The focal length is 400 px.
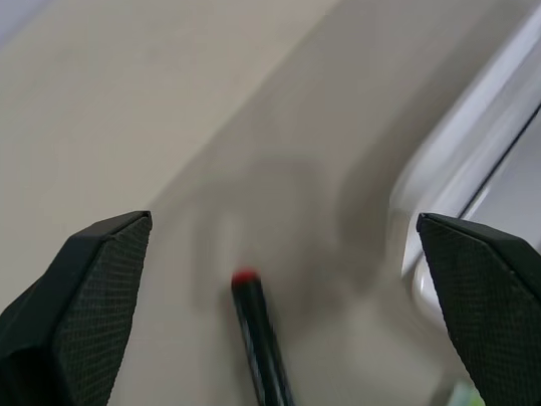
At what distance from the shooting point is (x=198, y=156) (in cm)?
27.4

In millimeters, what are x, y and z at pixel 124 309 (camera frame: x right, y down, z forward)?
(-31, 22, 83)

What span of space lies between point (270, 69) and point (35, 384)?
27.5cm

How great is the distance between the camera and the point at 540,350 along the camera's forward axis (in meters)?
0.063

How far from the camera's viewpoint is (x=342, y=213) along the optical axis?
22.3 cm

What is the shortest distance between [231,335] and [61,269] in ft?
0.498

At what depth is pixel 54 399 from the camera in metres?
0.060

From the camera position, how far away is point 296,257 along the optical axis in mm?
219

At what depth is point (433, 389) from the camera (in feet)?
0.564

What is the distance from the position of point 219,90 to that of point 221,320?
0.175 meters

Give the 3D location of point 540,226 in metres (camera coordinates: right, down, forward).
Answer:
(0.134, 0.012, 0.198)

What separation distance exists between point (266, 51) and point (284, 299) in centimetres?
19.8

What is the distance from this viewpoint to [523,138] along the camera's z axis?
22.0cm

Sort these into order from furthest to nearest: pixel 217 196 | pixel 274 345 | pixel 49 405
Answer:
pixel 217 196 → pixel 274 345 → pixel 49 405

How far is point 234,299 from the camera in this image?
20.9 cm

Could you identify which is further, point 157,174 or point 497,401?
point 157,174

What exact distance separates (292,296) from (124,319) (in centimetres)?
13.6

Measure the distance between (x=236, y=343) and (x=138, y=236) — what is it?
5.04 inches

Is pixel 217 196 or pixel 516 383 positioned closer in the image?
pixel 516 383

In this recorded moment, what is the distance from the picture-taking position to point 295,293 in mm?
211

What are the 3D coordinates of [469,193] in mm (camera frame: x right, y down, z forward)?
(105, -5, 211)

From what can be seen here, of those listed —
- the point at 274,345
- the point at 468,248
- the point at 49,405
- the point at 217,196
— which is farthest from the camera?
the point at 217,196
